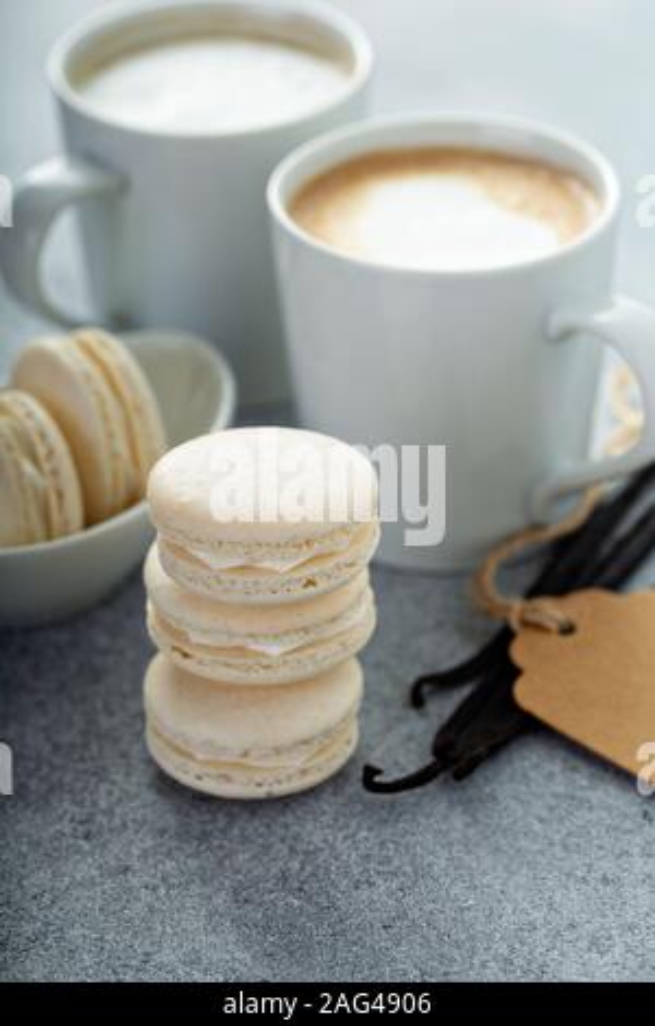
Verify: width of the stack of macaron at (258, 607) > 0.08 meters?
No.
how far is the cappuccino crema at (446, 208) from the cream filling at (260, 756) in real life
About 0.151 meters.
Tell me how far it is between the stack of macaron at (258, 607) and the macaron shell at (252, 485).
About 0.024 meters.
Between the two, the cream filling at (260, 756) and the cappuccino crema at (446, 208), which is the larger?
The cappuccino crema.
Held next to each other, which is bigger, the macaron shell at (252, 485) or the stack of macaron at (258, 607)?
The stack of macaron.
